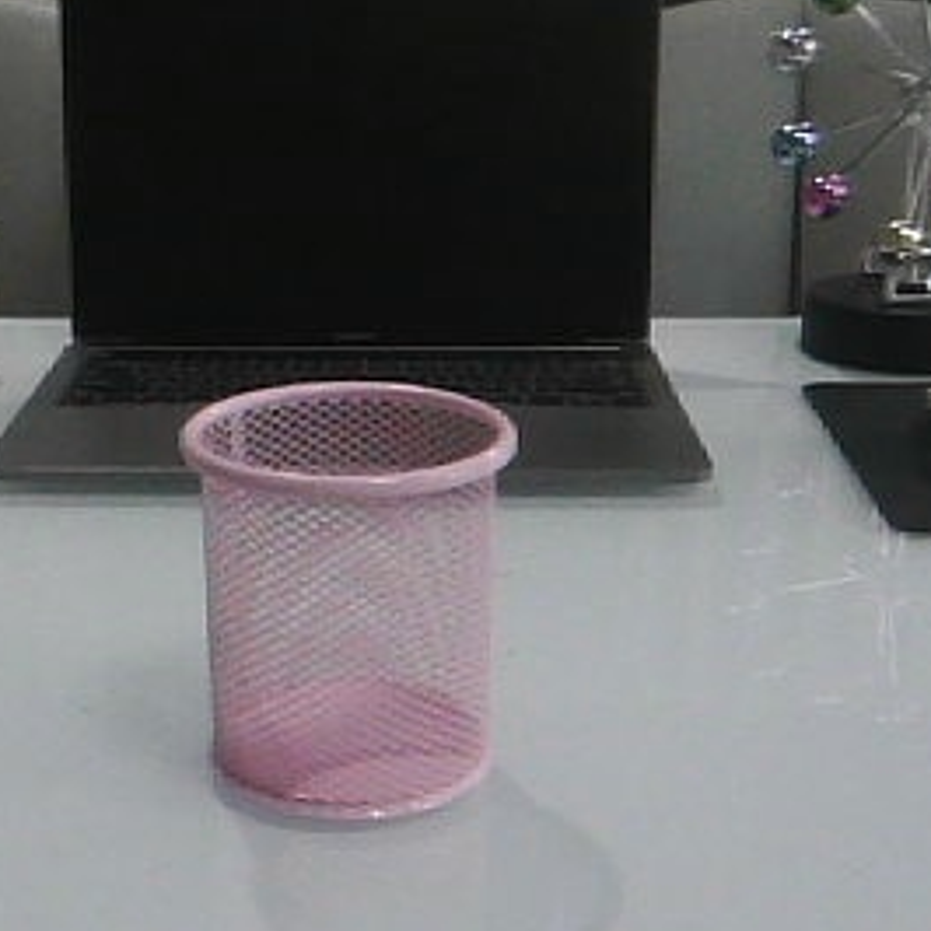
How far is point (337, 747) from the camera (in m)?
0.453
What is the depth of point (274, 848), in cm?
46.1
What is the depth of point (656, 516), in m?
0.693
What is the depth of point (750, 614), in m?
0.597
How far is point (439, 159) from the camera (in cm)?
87.3
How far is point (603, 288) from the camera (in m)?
0.884
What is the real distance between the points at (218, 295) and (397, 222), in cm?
10.0
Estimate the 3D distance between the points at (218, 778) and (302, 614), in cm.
6.7
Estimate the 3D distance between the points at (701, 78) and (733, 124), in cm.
3.7
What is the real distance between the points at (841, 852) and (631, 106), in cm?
52.6
